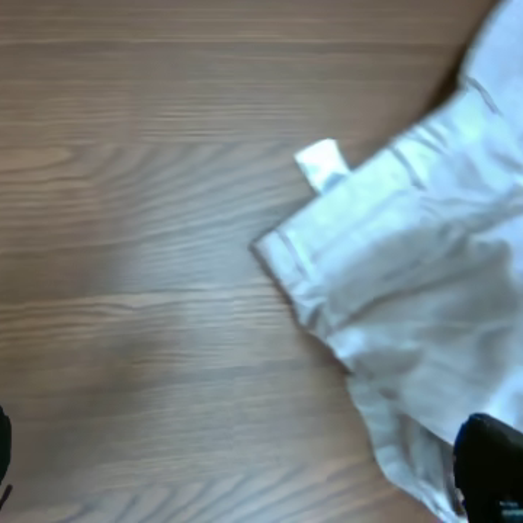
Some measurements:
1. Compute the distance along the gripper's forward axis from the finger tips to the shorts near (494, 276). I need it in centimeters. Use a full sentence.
The approach depth from the fingertips to the shorts near (494, 276) is about 32.4 cm.
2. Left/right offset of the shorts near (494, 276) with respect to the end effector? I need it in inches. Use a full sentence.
To line the gripper up with the shorts near (494, 276), it needs to move 9.7 in right.
